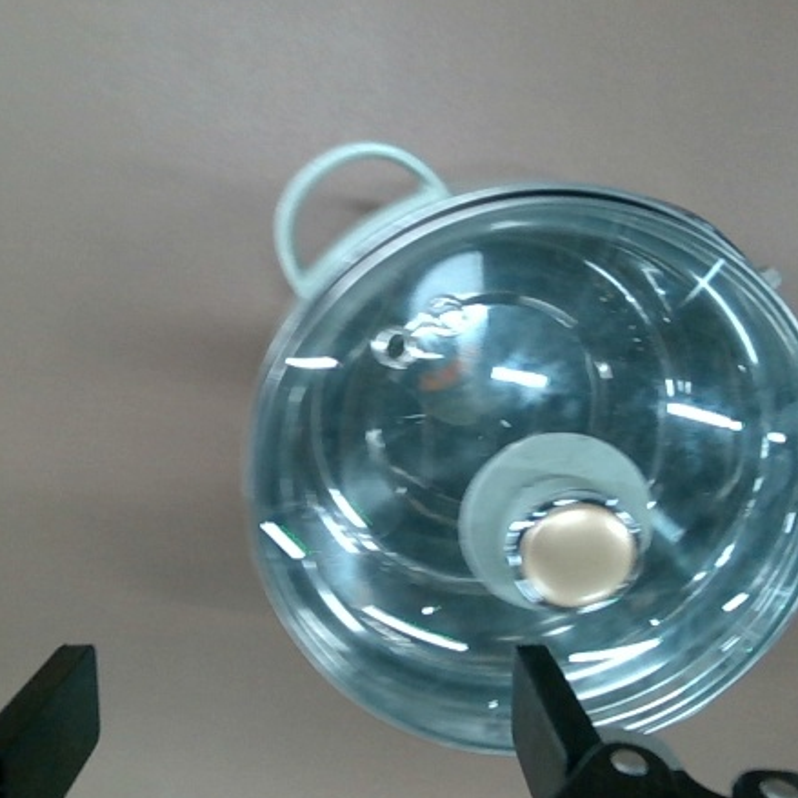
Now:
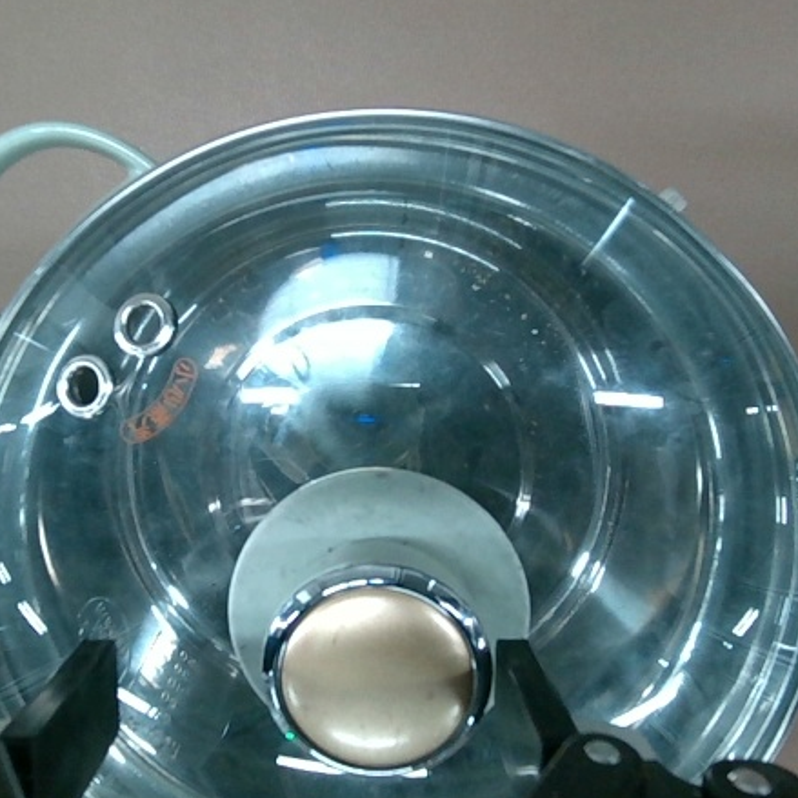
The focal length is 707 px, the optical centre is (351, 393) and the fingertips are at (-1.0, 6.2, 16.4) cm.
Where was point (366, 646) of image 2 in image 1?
[580, 537]
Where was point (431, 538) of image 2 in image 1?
[605, 482]
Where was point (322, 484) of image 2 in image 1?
[548, 438]
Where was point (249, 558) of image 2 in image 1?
[489, 476]
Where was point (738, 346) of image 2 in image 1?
[796, 389]
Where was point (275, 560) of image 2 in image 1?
[505, 479]
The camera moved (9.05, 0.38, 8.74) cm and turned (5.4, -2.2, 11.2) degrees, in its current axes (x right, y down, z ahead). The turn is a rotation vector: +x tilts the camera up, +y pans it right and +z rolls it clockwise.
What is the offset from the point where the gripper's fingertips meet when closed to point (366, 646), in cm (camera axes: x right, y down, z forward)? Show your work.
In image 1: (580, 537)
Lens distortion: small
With the camera's turn undone = (580, 537) rotated by (-5.4, 2.2, -11.2) degrees = (647, 558)
Shift in x = 647 - 366 = 281 px
Pixels from centre = 647 - 351 = 296 px
Depth = (focal length * move right - pixels from centre * move ahead) / shift = (707 * 9.05 - 296 * 8.74) / 281 = (6398.35 - 2587.04) / 281 = 3811.31 / 281 = 13.6 cm
Right of the camera = (x - centre x) * depth / focal length = (366 - 351) * 13.6 / 707 = 0.3 cm
Down from the camera = (y - centre y) * depth / focal length = (646 - 393) * 13.6 / 707 = 4.9 cm
Offset = (right, down, depth) - fingertips = (0.3, 4.9, 13.6) - (-1.0, 6.2, 16.4) = (1.3, -1.3, -2.8) cm
Would the fingertips close on that exact spot? maybe
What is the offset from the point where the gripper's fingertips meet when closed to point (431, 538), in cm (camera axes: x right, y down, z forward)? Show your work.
In image 1: (605, 482)
Lens distortion: small
With the camera's turn undone = (605, 482) rotated by (-5.4, 2.2, -11.2) degrees = (659, 497)
Shift in x = 659 - 431 = 228 px
Pixels from centre = 659 - 351 = 308 px
Depth = (focal length * move right - pixels from centre * move ahead) / shift = (707 * 9.05 - 308 * 8.74) / 228 = (6398.35 - 2691.92) / 228 = 3706.43 / 228 = 16.3 cm
Right of the camera = (x - centre x) * depth / focal length = (431 - 351) * 16.3 / 707 = 1.8 cm
Down from the camera = (y - centre y) * depth / focal length = (538 - 393) * 16.3 / 707 = 3.3 cm
Offset = (right, down, depth) - fingertips = (1.8, 3.3, 16.3) - (-1.0, 6.2, 16.4) = (2.8, -2.9, -0.1) cm
Would the fingertips close on that exact spot? no
